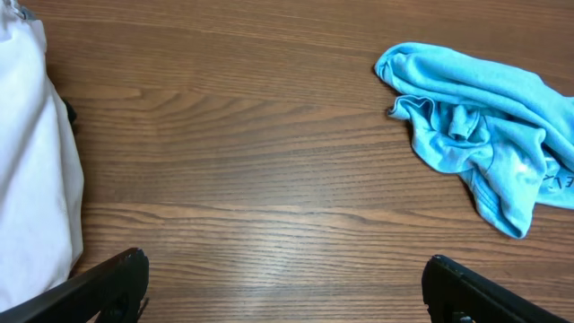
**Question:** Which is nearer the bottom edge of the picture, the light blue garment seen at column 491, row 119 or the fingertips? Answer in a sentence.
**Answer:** The fingertips are closer to the bottom edge than the light blue garment seen at column 491, row 119.

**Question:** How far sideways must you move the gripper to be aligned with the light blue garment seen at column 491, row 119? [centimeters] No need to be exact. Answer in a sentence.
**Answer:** The sideways correction needed to align the end effector with the light blue garment seen at column 491, row 119 is 24 centimeters right.

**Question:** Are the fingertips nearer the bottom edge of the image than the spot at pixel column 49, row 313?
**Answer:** No.

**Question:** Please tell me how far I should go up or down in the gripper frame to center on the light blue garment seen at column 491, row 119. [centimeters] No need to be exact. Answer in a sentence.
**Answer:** The up/down offset of the light blue garment seen at column 491, row 119 from the tool axis, in the gripper's frame, is 3 centimeters down.

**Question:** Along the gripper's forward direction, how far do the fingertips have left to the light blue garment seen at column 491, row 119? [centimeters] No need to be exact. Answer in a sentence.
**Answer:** Along where the gripper points, the separation between its tips and the light blue garment seen at column 491, row 119 is 25 centimeters.

